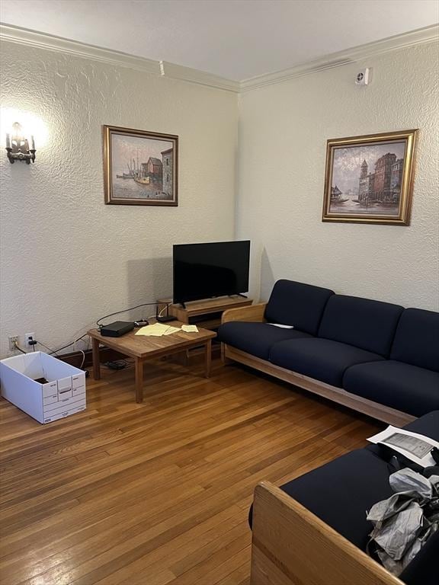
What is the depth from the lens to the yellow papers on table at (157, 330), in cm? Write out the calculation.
Edge pixels: (138, 329), (179, 329)
Physical size across the line of sight ≈ 34.4 cm
Size in the image = 179 - 138 = 41 px
Focal length ≈ 450 px
Depth = focal length · physical size / size in the image = 450 · 34.4 / 41 = 377.6 cm
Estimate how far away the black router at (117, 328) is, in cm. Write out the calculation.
Edge pixels: (99, 329), (133, 329)
Physical size across the line of sight ≈ 27.7 cm
Size in the image = 133 - 99 = 34 px
Depth = focal length · physical size / size in the image = 450 · 27.7 / 34 = 366.6 cm
